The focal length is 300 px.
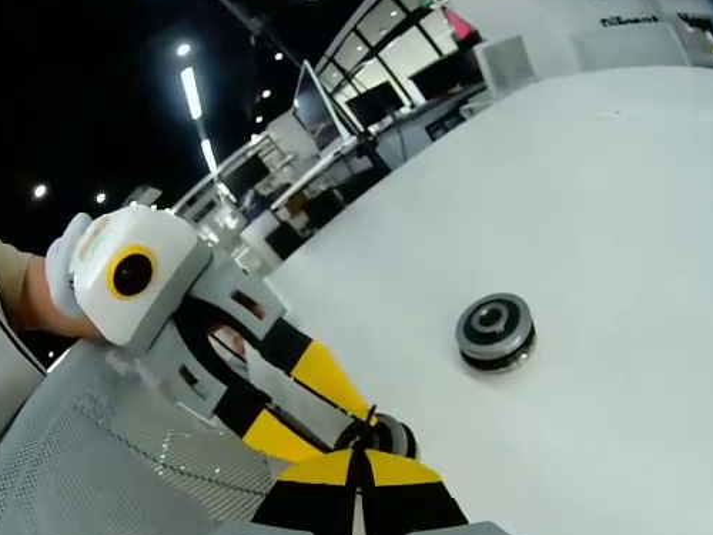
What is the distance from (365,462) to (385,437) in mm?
38

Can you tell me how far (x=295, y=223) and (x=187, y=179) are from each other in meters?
2.114

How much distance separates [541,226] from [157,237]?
0.841 feet

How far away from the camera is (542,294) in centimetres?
15.5

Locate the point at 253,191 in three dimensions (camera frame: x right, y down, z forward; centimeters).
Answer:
(-114.7, -86.4, 317.2)

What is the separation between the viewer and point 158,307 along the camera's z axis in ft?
0.457

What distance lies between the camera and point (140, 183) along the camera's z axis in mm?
3154

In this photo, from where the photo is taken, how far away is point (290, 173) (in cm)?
398.0

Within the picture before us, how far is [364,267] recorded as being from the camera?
341mm

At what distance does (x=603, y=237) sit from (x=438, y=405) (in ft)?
0.514

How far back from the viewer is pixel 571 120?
34.6 cm

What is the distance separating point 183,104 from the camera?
2.609 meters

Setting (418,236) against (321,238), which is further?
(321,238)

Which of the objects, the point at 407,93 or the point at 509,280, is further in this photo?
the point at 407,93

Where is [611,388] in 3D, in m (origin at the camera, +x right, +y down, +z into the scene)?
(0.110, 0.048, 0.087)

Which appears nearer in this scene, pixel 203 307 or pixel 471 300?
pixel 203 307

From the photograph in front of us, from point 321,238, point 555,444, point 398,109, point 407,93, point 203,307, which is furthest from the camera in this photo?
point 407,93

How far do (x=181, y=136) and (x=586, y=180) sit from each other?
4.132 m

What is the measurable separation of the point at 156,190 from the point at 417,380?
4328mm

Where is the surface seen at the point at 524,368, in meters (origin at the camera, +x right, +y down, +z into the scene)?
(0.083, 0.048, 0.126)

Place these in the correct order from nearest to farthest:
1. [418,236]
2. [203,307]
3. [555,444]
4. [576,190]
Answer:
[555,444], [203,307], [576,190], [418,236]

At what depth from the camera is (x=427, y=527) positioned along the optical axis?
0.049 meters

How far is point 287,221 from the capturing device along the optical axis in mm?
3590
